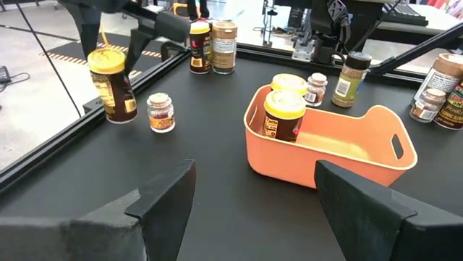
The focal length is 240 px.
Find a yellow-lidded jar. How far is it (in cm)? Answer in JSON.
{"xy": [283, 104], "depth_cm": 27.7}
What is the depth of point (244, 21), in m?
3.710
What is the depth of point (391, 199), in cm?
6.7
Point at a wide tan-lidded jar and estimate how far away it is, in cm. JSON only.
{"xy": [224, 27], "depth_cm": 52.4}
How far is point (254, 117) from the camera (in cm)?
34.9
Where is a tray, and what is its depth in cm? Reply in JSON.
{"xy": [370, 148], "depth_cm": 36.2}
